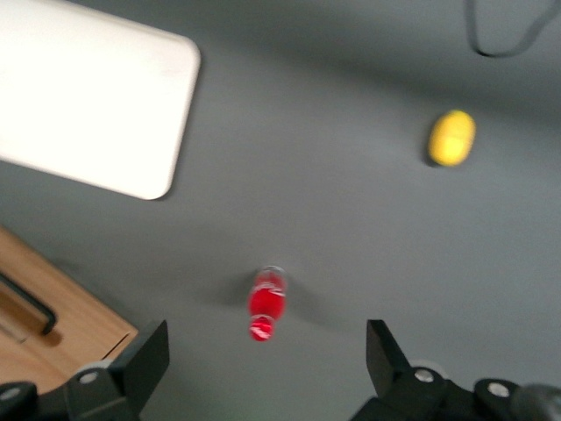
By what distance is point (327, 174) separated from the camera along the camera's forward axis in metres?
0.575

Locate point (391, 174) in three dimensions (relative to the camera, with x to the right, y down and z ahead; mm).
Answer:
(182, -63, 574)

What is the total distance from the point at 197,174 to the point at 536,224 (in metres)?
0.598

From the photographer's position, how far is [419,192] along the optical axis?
57.9cm

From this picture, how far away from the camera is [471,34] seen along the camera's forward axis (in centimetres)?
53.9

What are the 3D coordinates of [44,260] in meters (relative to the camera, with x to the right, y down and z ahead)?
(-0.432, 0.090, 0.601)

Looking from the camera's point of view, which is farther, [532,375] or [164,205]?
[532,375]

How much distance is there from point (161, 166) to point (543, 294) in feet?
2.351

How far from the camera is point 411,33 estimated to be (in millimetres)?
539

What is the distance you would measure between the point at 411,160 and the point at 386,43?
0.193 metres

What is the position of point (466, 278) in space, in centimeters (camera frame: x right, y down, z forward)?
(32.7, 12.1, 60.3)

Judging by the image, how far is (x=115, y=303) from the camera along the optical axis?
24.24 inches

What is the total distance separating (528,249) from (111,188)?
0.739 metres

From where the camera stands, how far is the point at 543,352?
2.050 feet

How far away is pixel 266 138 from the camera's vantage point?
1.859 feet

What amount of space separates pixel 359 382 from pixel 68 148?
67.1cm

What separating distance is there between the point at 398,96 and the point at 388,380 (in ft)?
1.747

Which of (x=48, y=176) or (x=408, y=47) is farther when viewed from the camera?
(x=48, y=176)

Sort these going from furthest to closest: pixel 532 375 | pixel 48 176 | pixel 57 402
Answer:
pixel 532 375 → pixel 48 176 → pixel 57 402

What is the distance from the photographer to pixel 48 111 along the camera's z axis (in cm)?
56.0

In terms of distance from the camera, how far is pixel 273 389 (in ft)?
2.098

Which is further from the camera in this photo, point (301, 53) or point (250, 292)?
point (250, 292)

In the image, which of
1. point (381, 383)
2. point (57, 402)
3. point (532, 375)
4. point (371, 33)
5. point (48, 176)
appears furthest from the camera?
point (532, 375)
